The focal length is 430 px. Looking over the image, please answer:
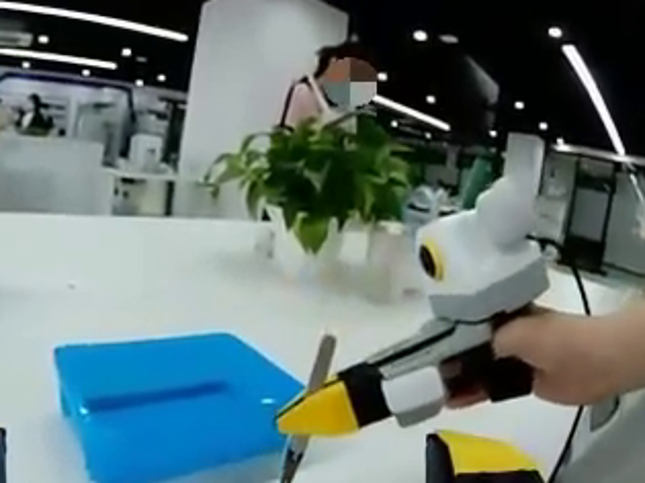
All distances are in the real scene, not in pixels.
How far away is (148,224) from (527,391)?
1.029m

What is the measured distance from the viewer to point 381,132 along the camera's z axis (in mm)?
835

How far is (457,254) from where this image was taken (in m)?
0.248

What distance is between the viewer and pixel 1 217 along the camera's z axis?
32.16 inches

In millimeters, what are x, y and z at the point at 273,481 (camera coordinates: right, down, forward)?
(-27, 174, 277)

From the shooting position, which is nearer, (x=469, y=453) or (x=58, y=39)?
(x=469, y=453)

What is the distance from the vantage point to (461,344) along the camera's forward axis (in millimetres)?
231

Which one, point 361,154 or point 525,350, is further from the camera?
point 361,154

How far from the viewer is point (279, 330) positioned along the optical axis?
568 millimetres

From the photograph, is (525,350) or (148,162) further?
(148,162)

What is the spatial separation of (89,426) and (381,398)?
0.552 feet

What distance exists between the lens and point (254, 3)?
3.065 m

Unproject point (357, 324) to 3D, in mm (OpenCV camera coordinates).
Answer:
(56, 125, 651)

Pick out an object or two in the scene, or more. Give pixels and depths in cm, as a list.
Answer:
- potted plant [328, 172]: 76.0 cm
- tweezers [291, 465]: 24.5 cm
- container [158, 408]: 32.5 cm

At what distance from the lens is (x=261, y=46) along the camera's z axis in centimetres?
306.6

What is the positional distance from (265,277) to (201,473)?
548 millimetres

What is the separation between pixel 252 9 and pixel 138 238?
9.380 feet

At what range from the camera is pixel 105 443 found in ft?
0.684
